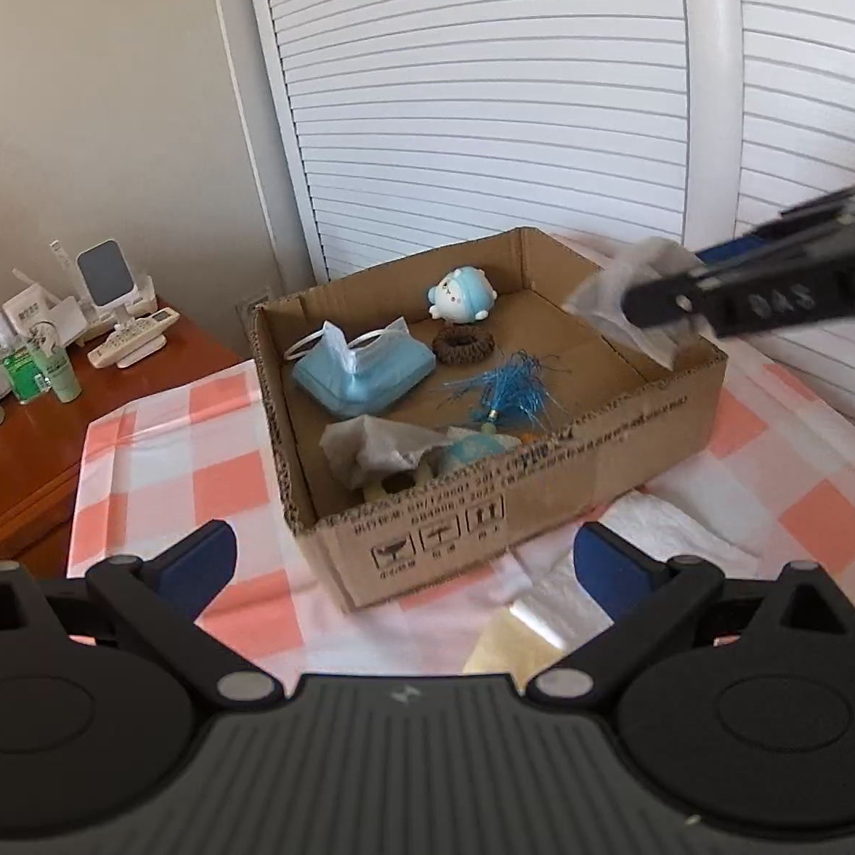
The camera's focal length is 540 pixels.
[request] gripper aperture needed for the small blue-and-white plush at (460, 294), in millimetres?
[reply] The small blue-and-white plush at (460, 294): about 56mm.
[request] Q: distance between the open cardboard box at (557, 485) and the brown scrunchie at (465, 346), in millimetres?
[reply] That's roughly 164mm.
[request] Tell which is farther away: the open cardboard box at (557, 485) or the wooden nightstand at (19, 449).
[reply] The wooden nightstand is farther.
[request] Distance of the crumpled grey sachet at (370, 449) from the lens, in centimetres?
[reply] Its depth is about 29.0cm.
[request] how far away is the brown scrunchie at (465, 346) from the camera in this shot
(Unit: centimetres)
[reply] 40.4cm from the camera.
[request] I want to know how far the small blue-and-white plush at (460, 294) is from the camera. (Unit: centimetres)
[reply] Somewhere near 42.8cm.
